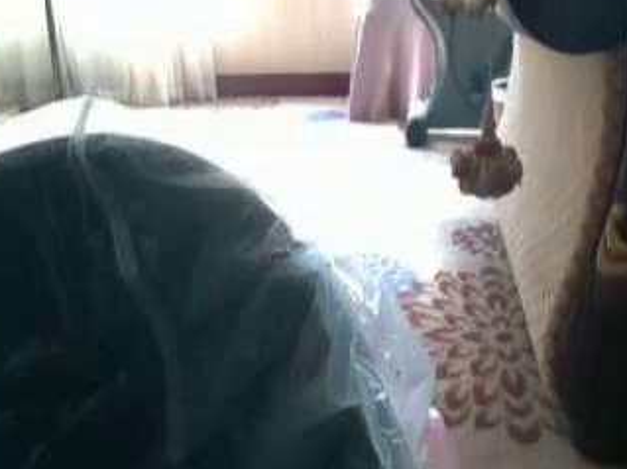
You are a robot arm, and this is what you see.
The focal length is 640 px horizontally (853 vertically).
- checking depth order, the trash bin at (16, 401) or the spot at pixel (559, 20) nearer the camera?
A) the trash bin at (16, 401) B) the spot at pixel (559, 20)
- A
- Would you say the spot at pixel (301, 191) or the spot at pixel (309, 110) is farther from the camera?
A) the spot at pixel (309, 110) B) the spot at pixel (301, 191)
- A
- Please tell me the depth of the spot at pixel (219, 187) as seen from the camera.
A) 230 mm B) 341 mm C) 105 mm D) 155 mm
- A
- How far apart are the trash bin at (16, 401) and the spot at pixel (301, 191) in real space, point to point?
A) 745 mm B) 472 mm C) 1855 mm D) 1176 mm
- C
